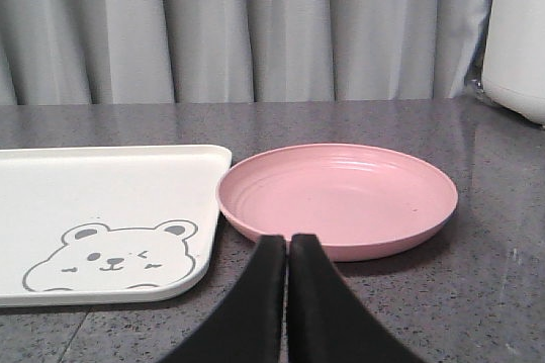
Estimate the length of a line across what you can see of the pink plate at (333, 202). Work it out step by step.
Physical span ~ 18.7 cm
Opposite edges: (219, 202), (456, 202)
Apparent span = 456 - 219 = 237 px
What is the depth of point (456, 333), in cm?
29.3
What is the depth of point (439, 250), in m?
0.376
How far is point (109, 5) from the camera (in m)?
0.754
